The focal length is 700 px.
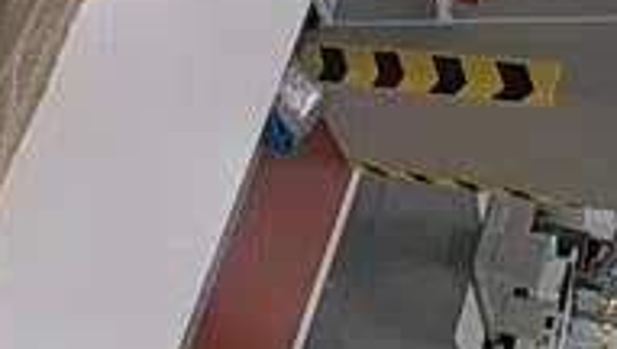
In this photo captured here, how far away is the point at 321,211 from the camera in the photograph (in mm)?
2965

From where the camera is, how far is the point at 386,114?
2.533 metres

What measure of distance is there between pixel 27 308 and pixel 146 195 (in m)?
0.098

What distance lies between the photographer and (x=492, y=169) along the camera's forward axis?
2.678 m

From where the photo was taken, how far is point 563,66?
213.8 centimetres

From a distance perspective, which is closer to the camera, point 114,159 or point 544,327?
point 114,159

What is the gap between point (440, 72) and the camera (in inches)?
89.14

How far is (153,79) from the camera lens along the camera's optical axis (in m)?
0.370

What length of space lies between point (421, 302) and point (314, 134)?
2.581 metres

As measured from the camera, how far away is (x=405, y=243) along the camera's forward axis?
14.035 feet

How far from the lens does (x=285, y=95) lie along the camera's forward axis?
7.163ft

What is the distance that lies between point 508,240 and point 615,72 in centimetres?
507.2

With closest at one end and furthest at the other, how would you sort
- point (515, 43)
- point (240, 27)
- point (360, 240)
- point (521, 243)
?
point (240, 27), point (515, 43), point (360, 240), point (521, 243)

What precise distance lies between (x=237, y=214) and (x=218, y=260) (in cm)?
16.5

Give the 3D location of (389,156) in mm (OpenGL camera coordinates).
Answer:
(301, 64, -2848)

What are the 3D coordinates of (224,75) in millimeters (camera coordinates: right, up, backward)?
(-53, 60, -436)

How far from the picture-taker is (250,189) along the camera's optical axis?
7.596 feet

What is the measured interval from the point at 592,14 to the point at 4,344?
2.164 metres

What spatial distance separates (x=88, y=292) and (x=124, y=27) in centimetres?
13.5

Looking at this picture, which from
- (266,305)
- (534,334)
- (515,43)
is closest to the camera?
(515,43)

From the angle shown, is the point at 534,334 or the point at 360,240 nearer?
the point at 360,240

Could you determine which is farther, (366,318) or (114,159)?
(366,318)

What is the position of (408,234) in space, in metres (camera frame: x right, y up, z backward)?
(0.578, -0.365, -4.338)
